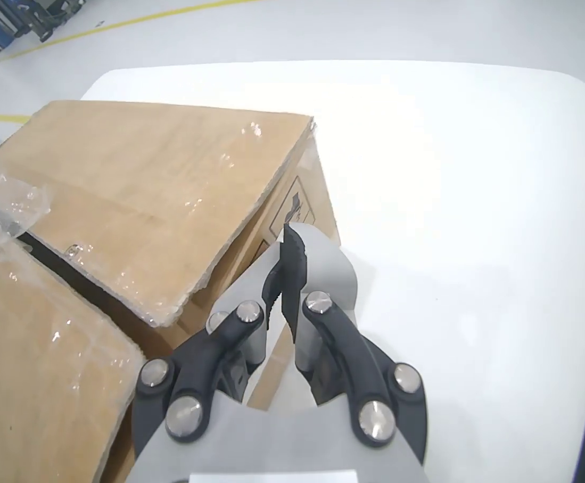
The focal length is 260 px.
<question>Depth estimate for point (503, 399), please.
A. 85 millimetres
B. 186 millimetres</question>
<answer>B</answer>
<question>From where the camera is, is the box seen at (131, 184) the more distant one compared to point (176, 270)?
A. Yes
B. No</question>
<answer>A</answer>
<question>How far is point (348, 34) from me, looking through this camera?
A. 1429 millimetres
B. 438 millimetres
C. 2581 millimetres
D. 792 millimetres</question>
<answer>A</answer>
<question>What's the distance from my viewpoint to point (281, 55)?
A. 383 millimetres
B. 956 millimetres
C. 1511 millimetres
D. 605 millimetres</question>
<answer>C</answer>
